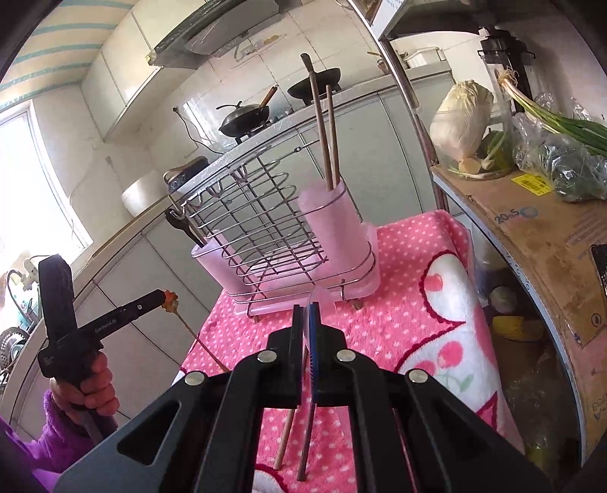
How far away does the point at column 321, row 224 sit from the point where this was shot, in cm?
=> That's 26.6 cm.
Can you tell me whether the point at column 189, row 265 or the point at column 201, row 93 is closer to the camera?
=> I'd say the point at column 189, row 265.
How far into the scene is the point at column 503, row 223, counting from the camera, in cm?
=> Depth: 24.2 cm.
